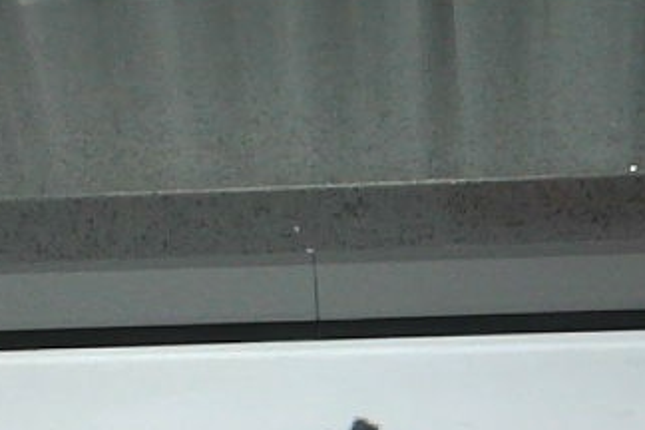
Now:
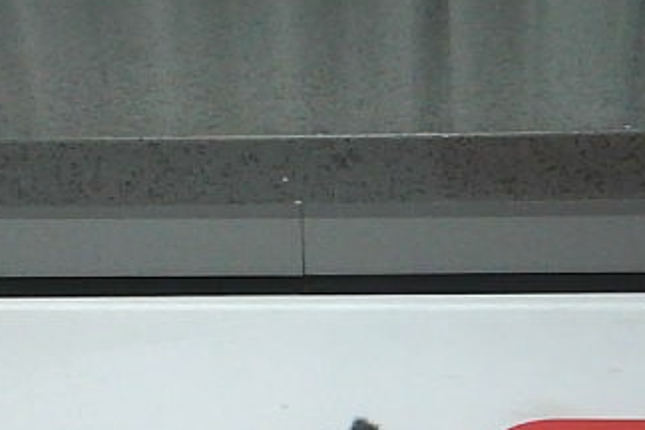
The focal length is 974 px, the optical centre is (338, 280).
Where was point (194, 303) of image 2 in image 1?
[210, 351]
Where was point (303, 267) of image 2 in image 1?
[317, 313]
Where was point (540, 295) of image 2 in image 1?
[551, 334]
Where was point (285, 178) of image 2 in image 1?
[297, 227]
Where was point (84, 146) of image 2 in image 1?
[99, 202]
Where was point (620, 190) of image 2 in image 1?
[627, 230]
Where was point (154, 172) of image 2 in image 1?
[168, 225]
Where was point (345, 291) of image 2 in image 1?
[358, 334]
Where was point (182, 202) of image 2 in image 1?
[196, 253]
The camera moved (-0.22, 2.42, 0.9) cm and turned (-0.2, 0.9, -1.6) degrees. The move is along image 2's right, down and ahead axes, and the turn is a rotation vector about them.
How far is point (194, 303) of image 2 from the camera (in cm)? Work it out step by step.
Same point in image 1: (210, 351)
Lens distortion: small
With the camera's turn undone = (210, 351) rotated by (0.2, -0.9, 1.6) degrees = (193, 344)
Disparity in y = 344 − 303 = 41 px
Pixels from centre = 344 − 280 = 64 px
Depth = (focal length × move down − pixels from centre × move ahead) ÷ disparity = (974 × 2.42 − 64 × 0.9) ÷ 41 = (2357.08 − 57.6) ÷ 41 = 2299.48 ÷ 41 = 56.1 cm
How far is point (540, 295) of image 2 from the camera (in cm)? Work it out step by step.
Same point in image 1: (551, 334)
Lens distortion: small
With the camera's turn undone = (551, 334) rotated by (0.2, -0.9, 1.6) degrees = (533, 336)
Disparity in y = 336 − 295 = 41 px
Pixels from centre = 336 − 280 = 56 px
Depth = (focal length × move down − pixels from centre × move ahead) ÷ disparity = (974 × 2.42 − 56 × 0.9) ÷ 41 = (2357.08 − 50.4) ÷ 41 = 2306.68 ÷ 41 = 56.3 cm
